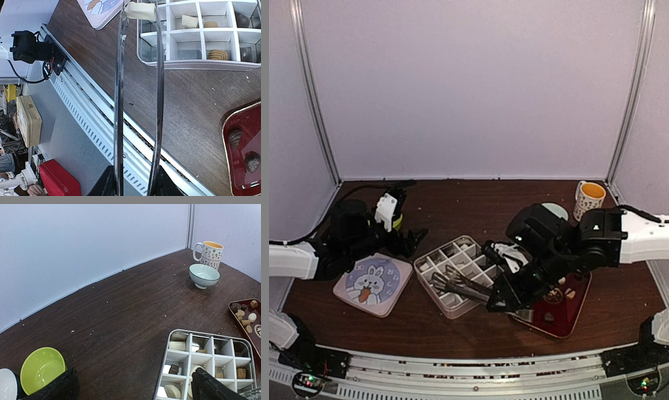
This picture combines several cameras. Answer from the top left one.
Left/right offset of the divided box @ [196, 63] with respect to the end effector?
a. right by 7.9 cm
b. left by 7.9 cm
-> a
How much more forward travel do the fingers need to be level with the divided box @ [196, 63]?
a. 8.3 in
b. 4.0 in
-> b
